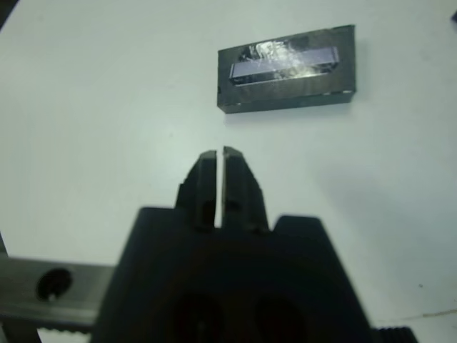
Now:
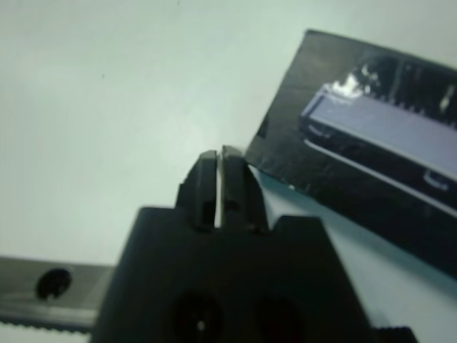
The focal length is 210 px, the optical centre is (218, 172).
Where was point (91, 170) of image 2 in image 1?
[150, 94]
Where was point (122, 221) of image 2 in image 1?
[173, 122]
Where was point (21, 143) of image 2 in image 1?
[87, 86]
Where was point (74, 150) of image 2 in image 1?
[137, 83]
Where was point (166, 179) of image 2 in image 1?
[206, 90]
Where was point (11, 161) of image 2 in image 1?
[75, 100]
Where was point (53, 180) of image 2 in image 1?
[118, 106]
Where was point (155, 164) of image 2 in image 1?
[198, 82]
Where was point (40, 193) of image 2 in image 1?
[104, 118]
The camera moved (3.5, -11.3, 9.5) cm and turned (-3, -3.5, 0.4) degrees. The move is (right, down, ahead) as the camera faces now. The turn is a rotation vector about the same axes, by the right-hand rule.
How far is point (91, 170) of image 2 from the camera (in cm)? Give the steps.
Same point in image 1: (150, 94)
Lens distortion: small
With the camera's turn undone = (150, 94) rotated by (3, 3.5, -0.4) degrees = (162, 83)
Disparity in y = 83 - 170 = -87 px
Pixels from centre = 83 - 172 = -89 px
Depth = (focal length · move down - pixels from centre · move ahead) / disparity = (210 · (-11.3) - (-89) · 9.5) / (-87) = (-2373 - (-845.5)) / (-87) = -1527.5 / (-87) = 17.6 cm
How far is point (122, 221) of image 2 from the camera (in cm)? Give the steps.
Same point in image 1: (173, 122)
Lens distortion: small
With the camera's turn undone = (173, 122) rotated by (3, 3.5, -0.4) degrees = (185, 111)
Disparity in y = 111 - 221 = -110 px
Pixels from centre = 111 - 172 = -61 px
Depth = (focal length · move down - pixels from centre · move ahead) / disparity = (210 · (-11.3) - (-61) · 9.5) / (-110) = (-2373 - (-579.5)) / (-110) = -1793.5 / (-110) = 16.3 cm
